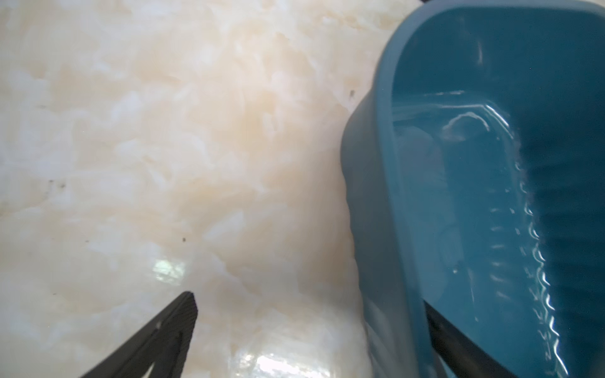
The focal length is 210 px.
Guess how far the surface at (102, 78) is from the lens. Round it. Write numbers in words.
Eleven centimetres
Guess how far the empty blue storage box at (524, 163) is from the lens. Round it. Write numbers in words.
Fifteen centimetres
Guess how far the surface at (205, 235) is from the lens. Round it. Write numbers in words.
Twelve centimetres
